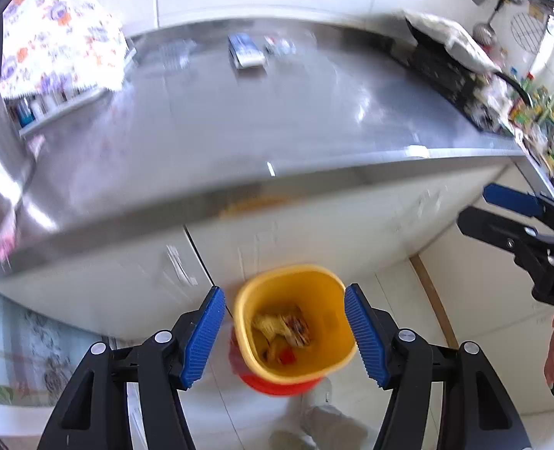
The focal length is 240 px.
Measured in 3D, the distance from the surface at x=410, y=354 to the surface at x=287, y=66 is 40.6 cm.
Looking at the surface at x=287, y=66 and the surface at x=390, y=345, what sits nearer the lens is the surface at x=390, y=345.
From where the picture was taken, the surface at x=410, y=354 is about 6.0 cm away.
